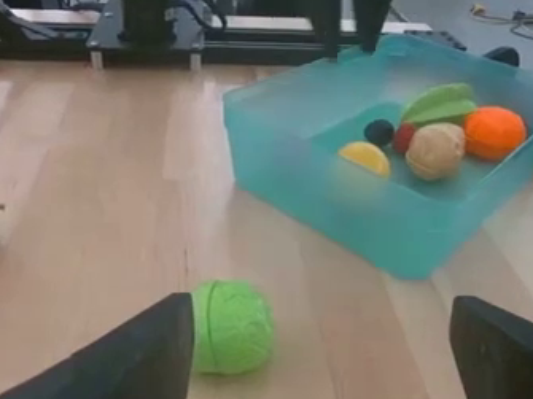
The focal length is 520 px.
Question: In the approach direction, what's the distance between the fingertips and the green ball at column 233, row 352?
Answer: 12 cm

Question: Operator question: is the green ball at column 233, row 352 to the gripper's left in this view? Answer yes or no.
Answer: yes

